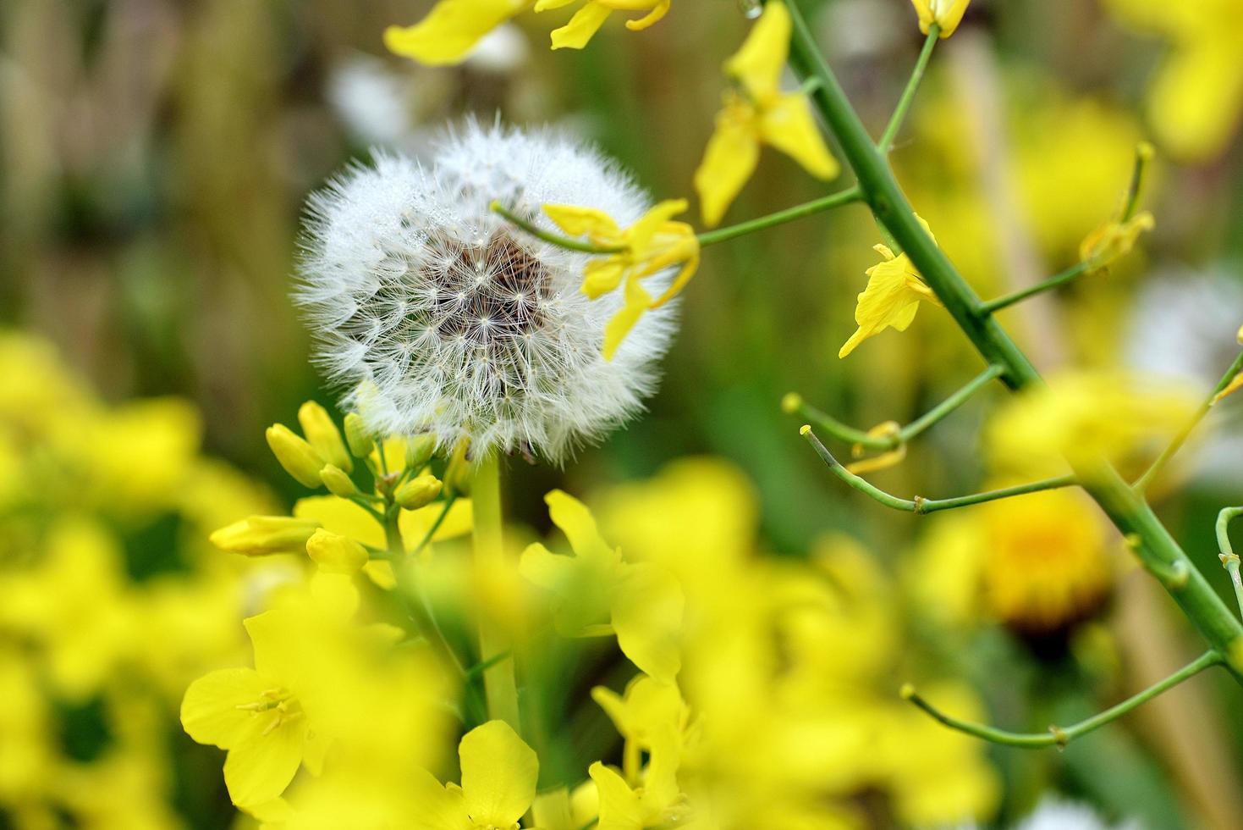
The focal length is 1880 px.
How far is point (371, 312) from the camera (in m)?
0.252
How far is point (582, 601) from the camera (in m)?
0.208
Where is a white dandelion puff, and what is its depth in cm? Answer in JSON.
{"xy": [475, 295], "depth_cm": 24.5}
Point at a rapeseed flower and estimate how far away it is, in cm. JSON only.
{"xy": [631, 257], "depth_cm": 20.2}
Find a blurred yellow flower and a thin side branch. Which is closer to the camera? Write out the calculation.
Blurred yellow flower: pixel (1088, 422), depth ≈ 18.0 cm
Thin side branch: pixel (1063, 731), depth ≈ 20.2 cm
Comparison: 18.0 < 20.2
Answer: blurred yellow flower
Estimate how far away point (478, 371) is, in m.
0.242
